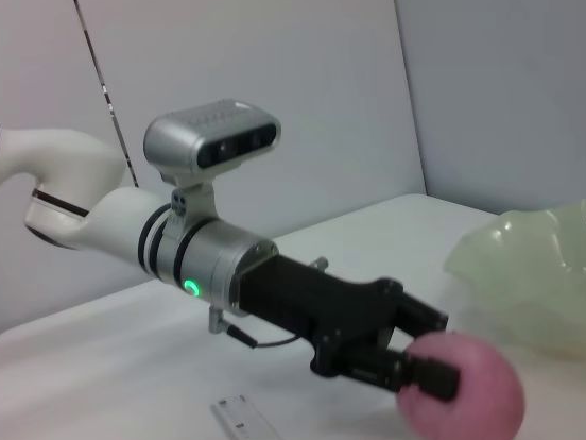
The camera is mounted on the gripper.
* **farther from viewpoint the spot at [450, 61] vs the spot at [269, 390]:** the spot at [450, 61]
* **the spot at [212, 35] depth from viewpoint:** 81 cm
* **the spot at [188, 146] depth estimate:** 39 cm
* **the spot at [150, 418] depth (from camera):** 52 cm
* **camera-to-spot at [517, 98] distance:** 71 cm
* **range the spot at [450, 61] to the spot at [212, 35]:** 30 cm
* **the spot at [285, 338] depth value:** 59 cm
